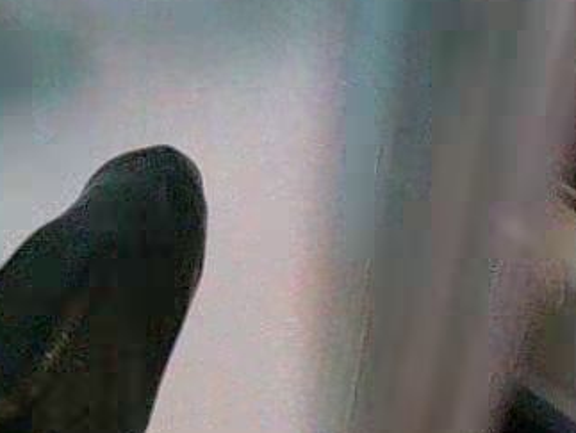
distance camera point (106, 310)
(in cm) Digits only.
7.2
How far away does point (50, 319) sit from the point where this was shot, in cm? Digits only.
6.6
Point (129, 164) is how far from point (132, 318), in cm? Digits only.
2.2
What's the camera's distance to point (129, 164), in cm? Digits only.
9.1
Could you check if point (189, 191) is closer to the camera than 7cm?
no
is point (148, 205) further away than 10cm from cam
no
